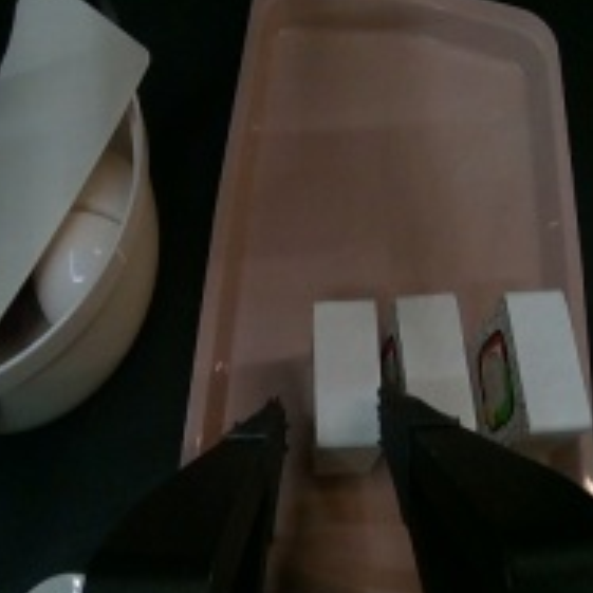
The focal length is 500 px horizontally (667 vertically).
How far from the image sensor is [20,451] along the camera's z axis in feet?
0.573

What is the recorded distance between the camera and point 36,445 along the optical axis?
0.576 feet

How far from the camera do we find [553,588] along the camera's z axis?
6.7cm

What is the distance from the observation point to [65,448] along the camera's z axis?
176 mm

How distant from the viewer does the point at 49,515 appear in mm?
168

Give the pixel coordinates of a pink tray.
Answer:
(375, 118)

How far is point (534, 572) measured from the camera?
0.223 feet

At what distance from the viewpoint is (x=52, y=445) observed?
0.577 ft
